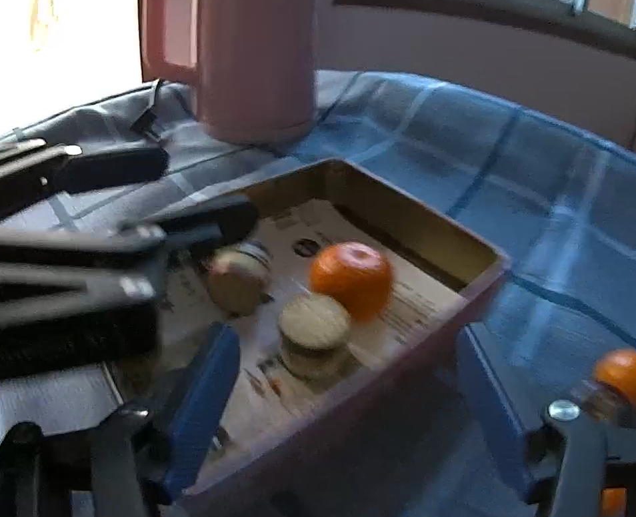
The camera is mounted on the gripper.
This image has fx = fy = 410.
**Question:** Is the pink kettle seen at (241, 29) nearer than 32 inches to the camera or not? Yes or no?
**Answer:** yes

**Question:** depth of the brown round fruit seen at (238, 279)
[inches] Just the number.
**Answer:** 8.4

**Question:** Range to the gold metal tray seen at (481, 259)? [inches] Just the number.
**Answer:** 8.7

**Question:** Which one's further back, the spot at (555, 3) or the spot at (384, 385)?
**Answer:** spot at (555, 3)

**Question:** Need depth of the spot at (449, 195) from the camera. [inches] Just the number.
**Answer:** 13.5

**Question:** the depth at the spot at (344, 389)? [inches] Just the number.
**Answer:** 5.6

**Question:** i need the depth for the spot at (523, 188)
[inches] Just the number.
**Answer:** 13.2

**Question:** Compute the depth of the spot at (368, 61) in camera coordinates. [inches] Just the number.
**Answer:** 45.1

